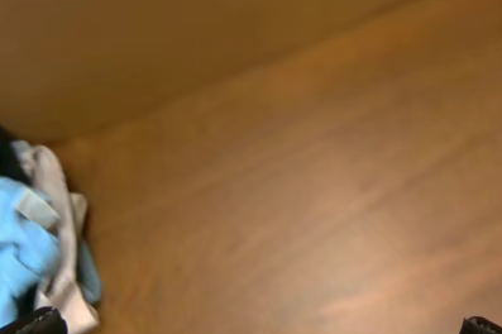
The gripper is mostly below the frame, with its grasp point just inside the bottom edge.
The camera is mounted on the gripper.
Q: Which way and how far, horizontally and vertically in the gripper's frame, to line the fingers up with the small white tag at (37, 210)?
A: 24.1 cm left / 14.1 cm down
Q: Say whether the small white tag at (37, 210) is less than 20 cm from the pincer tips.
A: No
